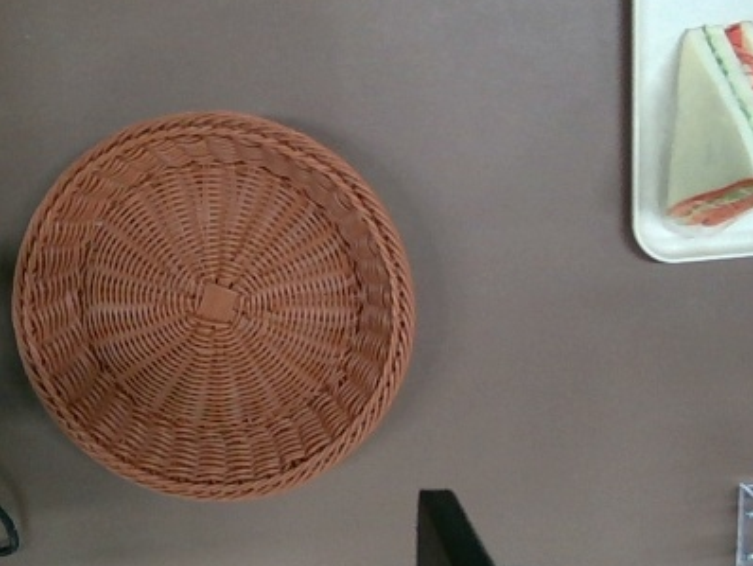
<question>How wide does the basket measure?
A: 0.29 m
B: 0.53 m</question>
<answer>A: 0.29 m</answer>
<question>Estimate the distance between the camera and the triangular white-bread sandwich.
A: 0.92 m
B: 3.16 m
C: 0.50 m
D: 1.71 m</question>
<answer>C: 0.50 m</answer>
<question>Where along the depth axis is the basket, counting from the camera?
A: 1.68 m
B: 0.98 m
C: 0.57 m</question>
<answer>C: 0.57 m</answer>
